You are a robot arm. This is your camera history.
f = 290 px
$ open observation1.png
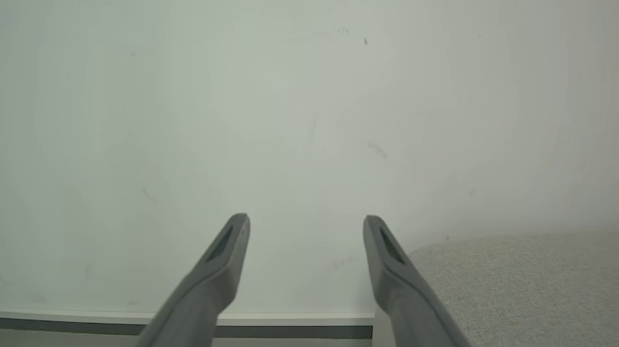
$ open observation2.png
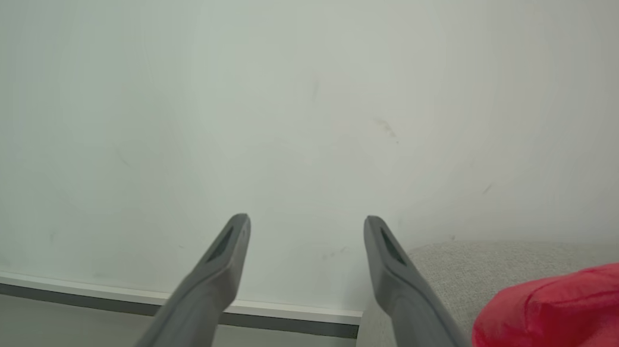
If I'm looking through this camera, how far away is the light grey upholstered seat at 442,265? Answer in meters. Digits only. 0.284
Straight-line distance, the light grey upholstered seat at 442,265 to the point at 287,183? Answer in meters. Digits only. 0.263
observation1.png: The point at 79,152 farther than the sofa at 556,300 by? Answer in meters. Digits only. 0.282
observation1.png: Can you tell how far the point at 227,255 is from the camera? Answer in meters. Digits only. 0.085
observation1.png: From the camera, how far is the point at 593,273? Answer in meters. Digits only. 0.265
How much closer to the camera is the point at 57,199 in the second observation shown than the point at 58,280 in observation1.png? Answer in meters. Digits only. 0.107
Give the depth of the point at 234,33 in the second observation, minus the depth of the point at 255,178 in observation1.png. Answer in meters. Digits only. -0.122
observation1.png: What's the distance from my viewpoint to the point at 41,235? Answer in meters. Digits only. 0.596
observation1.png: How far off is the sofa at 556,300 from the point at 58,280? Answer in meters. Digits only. 0.921
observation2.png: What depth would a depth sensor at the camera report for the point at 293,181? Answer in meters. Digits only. 0.466
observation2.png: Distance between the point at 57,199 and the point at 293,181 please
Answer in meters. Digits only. 0.458
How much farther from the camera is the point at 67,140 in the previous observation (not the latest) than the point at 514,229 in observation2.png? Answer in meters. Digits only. 0.072
